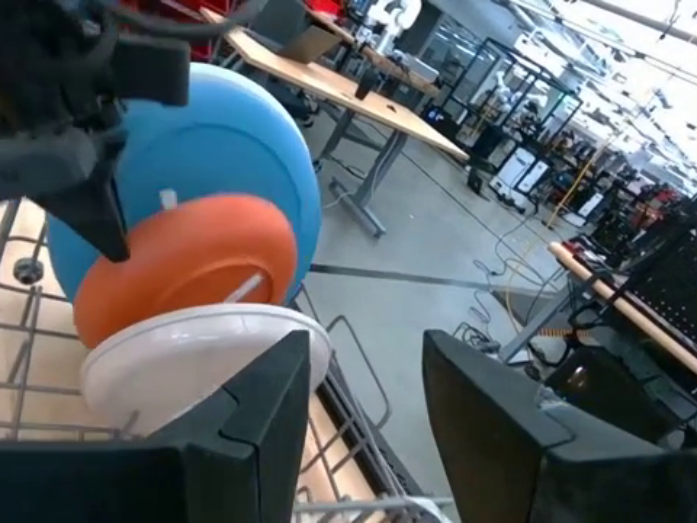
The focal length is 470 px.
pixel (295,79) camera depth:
2304 mm
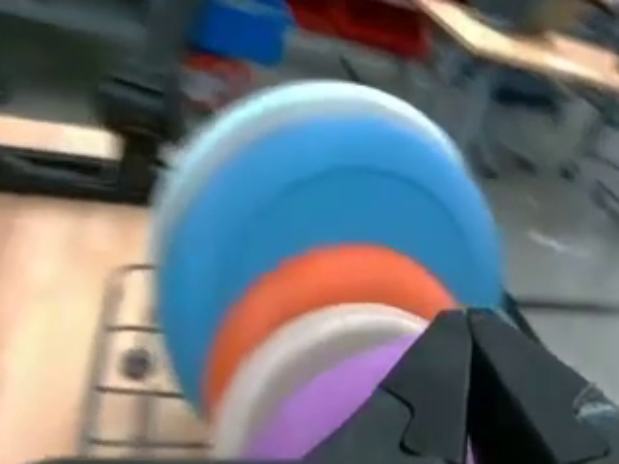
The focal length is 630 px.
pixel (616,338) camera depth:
2218 mm
